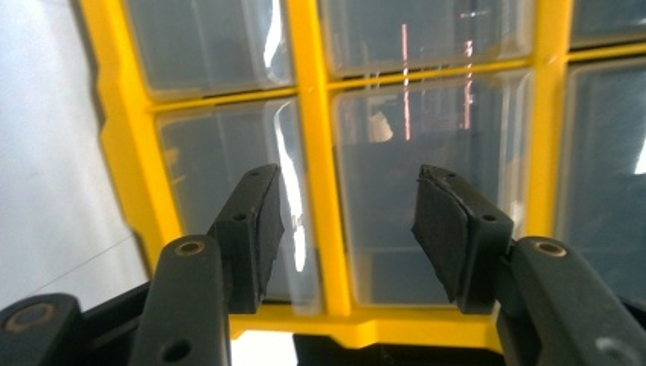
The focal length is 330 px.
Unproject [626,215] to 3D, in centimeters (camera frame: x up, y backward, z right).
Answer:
(-1.4, -13.8, 12.8)

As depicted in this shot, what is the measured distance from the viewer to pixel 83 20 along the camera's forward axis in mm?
165

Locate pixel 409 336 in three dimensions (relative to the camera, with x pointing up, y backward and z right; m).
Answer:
(-0.079, -0.171, 0.045)

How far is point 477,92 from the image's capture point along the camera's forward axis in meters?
0.14

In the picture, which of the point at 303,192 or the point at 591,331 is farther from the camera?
the point at 303,192

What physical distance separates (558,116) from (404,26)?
0.234 feet

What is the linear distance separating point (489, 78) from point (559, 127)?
0.112ft

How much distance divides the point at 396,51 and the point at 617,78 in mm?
84

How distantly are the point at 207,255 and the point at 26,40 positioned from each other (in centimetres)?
14.8

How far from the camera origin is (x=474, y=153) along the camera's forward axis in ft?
0.47

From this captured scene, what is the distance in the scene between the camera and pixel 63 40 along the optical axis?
0.16 meters

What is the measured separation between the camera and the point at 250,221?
7.6 cm

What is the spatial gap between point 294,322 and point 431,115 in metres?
0.12

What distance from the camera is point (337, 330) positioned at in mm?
172

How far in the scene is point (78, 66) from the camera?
16.2 cm

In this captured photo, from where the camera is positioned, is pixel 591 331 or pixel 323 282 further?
pixel 323 282

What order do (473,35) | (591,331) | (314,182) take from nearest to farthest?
(591,331) < (473,35) < (314,182)

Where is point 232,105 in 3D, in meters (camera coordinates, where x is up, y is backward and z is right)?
(0.037, -0.158, -0.043)

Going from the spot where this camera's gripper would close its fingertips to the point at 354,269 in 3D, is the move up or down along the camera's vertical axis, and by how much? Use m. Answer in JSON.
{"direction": "down", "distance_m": 0.038}

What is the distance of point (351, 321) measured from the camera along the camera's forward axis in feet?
0.57

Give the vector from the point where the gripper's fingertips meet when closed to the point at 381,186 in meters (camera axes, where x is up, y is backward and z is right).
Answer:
(0.005, -0.046, 0.019)

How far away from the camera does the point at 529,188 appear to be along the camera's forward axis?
0.456 ft

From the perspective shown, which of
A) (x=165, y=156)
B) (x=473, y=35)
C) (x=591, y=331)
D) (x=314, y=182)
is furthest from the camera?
(x=165, y=156)

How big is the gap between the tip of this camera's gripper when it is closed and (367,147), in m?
0.05

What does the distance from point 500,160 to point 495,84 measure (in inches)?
1.22

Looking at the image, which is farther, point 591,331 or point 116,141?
point 116,141

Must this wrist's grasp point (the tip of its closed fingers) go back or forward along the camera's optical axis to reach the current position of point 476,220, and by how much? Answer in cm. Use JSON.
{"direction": "back", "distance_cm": 3.7}
